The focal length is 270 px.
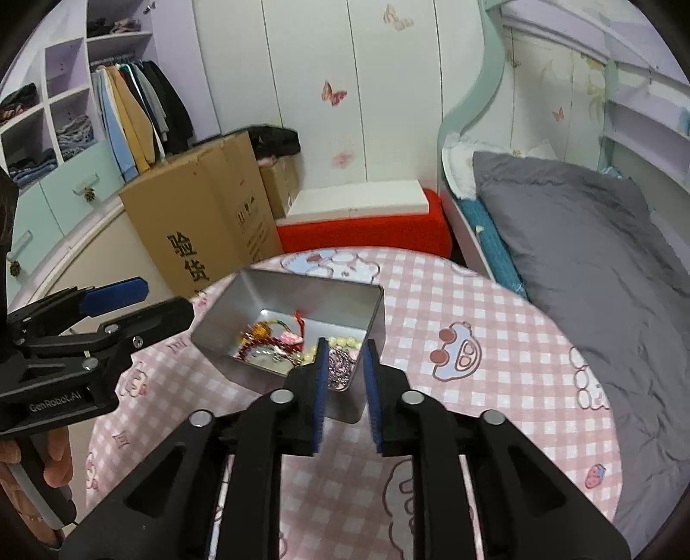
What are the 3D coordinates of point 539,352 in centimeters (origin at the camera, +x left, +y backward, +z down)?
(-19.0, -20.1, 7.0)

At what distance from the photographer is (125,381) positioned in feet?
0.759

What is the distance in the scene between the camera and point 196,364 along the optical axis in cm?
24.8

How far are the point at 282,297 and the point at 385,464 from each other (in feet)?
0.595

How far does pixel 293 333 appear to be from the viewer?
26.4 centimetres

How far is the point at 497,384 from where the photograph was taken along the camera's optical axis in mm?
190

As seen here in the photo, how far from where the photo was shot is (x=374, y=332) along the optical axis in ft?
0.622

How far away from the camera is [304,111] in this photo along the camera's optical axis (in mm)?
1096

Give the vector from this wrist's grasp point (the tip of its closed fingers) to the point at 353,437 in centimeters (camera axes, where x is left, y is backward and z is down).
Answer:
(-0.7, -5.1, 8.5)

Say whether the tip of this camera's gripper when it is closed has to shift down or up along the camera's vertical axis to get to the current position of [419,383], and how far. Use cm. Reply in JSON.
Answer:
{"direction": "down", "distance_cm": 5.1}

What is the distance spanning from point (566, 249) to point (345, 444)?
0.793 metres

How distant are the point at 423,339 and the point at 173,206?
0.814 metres

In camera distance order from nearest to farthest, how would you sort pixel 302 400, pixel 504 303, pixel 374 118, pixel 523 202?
pixel 302 400 < pixel 504 303 < pixel 523 202 < pixel 374 118

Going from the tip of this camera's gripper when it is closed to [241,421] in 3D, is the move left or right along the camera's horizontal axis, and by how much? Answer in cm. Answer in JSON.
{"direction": "left", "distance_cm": 3.1}

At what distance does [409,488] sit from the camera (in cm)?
14.2

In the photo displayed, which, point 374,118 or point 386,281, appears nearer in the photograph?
point 386,281

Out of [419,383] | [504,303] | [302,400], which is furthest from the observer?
[504,303]

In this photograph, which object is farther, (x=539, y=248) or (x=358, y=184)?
(x=358, y=184)

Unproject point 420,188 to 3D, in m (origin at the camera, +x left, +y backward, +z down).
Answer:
(-0.372, -1.202, -0.445)

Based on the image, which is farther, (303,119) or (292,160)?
(292,160)

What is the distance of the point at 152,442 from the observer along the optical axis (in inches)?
6.94

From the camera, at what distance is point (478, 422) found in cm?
6.5

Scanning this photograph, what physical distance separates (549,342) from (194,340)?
334 millimetres

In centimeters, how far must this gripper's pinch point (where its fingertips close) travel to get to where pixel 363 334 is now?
12.4

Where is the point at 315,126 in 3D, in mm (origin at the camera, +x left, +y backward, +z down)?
(141, -1149, -753)

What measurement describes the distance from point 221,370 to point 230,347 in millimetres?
34

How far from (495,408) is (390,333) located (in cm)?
12.3
